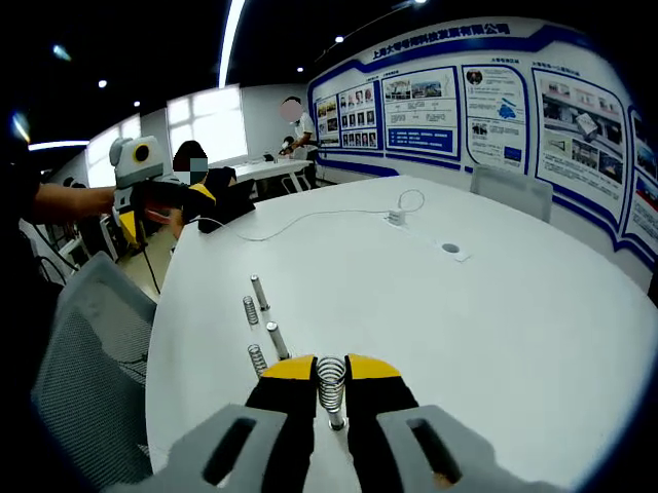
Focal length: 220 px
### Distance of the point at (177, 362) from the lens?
21.2 cm.

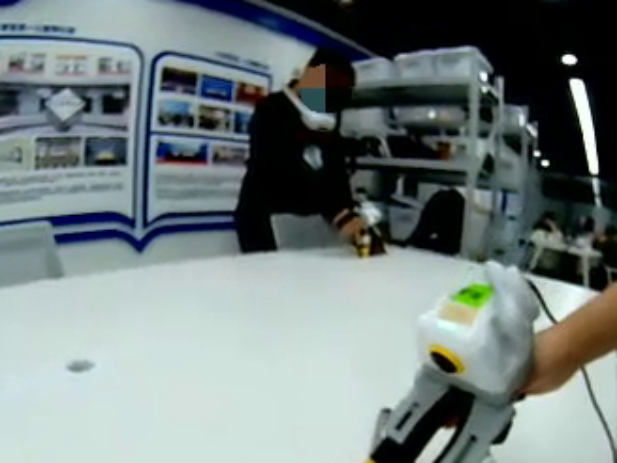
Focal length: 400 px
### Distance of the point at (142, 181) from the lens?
223.8 cm.

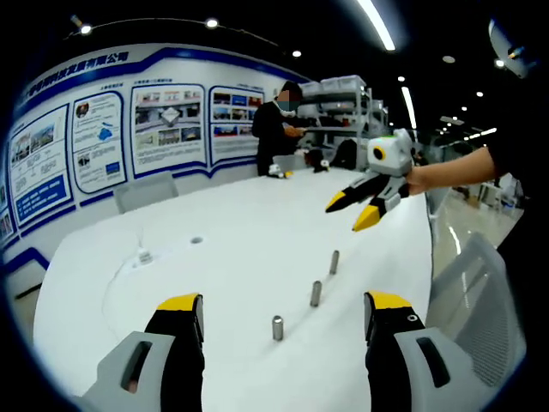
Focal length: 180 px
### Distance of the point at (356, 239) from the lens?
50.4 cm.

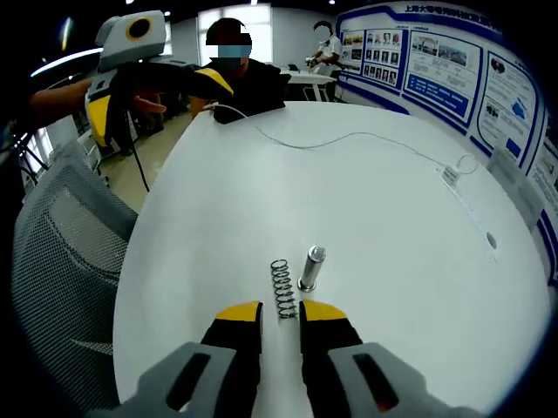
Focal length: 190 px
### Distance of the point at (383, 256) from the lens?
17.3 cm.

